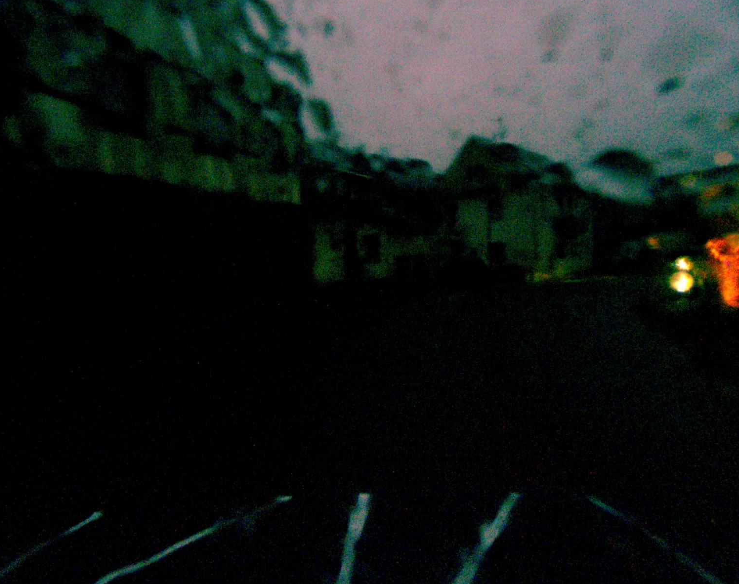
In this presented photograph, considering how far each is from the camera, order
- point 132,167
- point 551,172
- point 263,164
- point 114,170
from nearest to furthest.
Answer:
point 114,170 → point 132,167 → point 263,164 → point 551,172

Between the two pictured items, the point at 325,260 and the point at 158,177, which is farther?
the point at 325,260

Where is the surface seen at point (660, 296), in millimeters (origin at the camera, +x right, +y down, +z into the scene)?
(11611, 157, 17965)

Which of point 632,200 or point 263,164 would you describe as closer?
point 263,164

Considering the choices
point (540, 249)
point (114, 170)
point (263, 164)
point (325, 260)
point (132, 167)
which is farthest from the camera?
point (540, 249)

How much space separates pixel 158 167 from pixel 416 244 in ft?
66.8

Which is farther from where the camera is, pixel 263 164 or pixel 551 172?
pixel 551 172

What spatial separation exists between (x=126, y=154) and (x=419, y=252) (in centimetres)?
2148

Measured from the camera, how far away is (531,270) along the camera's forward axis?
30652mm

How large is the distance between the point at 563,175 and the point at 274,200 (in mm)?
30012

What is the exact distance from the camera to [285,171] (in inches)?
411

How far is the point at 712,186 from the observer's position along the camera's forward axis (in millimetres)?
45122

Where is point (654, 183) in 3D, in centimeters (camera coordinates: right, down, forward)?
(3266, -1250, 5093)

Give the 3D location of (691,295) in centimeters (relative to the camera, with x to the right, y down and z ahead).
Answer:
(1266, 11, 1767)

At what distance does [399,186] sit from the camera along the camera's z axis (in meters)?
29.9

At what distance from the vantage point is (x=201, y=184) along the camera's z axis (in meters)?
7.69

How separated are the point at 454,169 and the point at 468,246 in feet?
20.1

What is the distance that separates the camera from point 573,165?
34.4 meters

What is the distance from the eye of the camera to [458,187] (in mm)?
34088

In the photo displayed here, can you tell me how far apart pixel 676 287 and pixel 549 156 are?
20931mm

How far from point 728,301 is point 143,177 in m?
17.6

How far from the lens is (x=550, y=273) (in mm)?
31709

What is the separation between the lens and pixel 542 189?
100ft
